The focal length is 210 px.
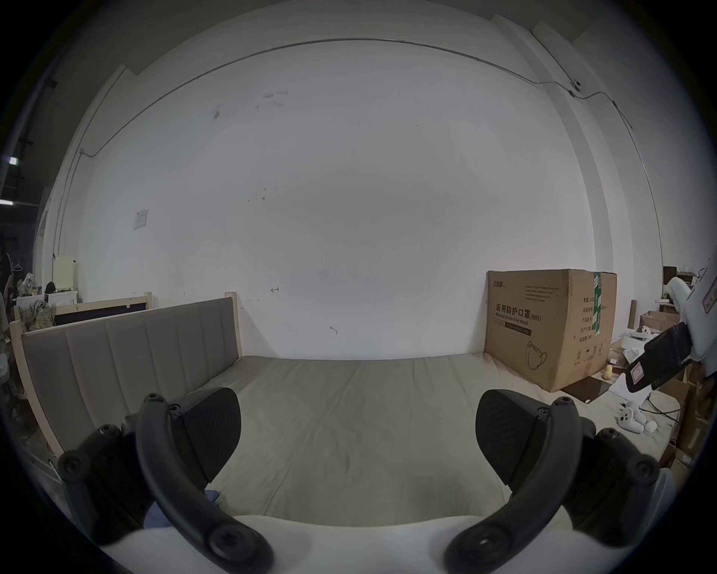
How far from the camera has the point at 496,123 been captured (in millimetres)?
1068

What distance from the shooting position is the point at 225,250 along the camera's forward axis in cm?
113.4

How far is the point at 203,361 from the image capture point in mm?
764

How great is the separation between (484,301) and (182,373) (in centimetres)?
159.5

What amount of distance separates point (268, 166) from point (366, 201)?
66.6 centimetres

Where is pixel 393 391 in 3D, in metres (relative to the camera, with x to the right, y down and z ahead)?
(0.137, 0.411, 0.778)

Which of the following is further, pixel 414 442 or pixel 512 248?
pixel 512 248

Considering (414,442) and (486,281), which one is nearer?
(414,442)

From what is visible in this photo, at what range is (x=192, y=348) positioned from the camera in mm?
704

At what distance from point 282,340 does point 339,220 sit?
75.6cm

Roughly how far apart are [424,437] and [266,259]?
113.0 centimetres

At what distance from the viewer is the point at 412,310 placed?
3.800ft

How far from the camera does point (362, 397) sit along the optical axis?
2.413ft

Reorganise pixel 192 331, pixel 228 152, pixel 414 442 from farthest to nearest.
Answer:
pixel 228 152
pixel 192 331
pixel 414 442

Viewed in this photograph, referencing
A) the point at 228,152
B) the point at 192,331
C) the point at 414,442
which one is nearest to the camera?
the point at 414,442

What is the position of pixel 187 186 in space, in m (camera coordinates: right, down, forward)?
(-1.252, -0.741, 1.103)

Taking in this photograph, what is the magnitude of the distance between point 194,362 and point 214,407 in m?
0.948

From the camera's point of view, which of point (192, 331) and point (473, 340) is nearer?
point (192, 331)

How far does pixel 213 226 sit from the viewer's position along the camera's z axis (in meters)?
1.125

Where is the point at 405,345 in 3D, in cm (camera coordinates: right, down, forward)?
(26.4, 33.0, 116.4)

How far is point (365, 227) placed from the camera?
3.727 ft

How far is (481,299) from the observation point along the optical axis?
115.6 cm

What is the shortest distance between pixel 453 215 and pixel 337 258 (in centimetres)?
72.3
